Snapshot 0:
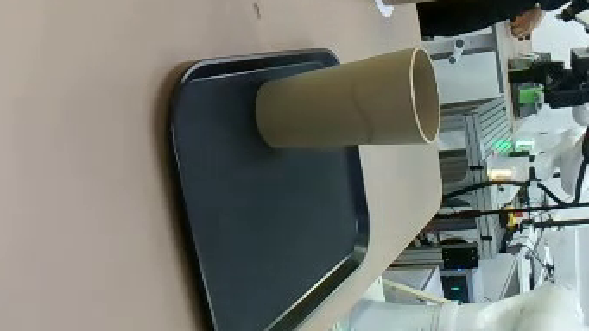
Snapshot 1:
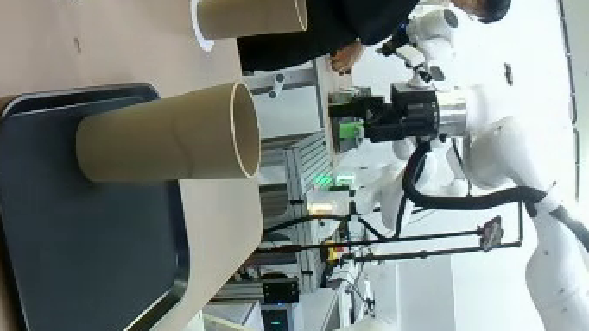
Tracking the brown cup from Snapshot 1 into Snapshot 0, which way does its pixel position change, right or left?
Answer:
Right.
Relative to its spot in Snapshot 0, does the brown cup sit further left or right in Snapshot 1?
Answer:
Left.
